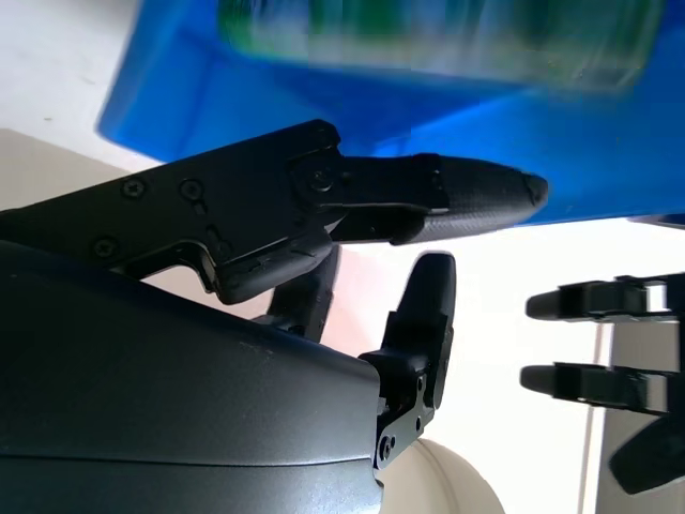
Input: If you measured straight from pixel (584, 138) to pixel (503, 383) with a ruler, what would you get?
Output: 50.6 centimeters.
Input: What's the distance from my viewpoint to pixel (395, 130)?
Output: 23.1 centimeters.
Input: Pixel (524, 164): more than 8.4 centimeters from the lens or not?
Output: Yes.
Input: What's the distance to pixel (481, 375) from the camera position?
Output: 58.5 centimeters.
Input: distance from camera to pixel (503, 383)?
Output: 59.7 centimeters.
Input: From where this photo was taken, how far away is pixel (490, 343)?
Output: 59.0 centimeters.
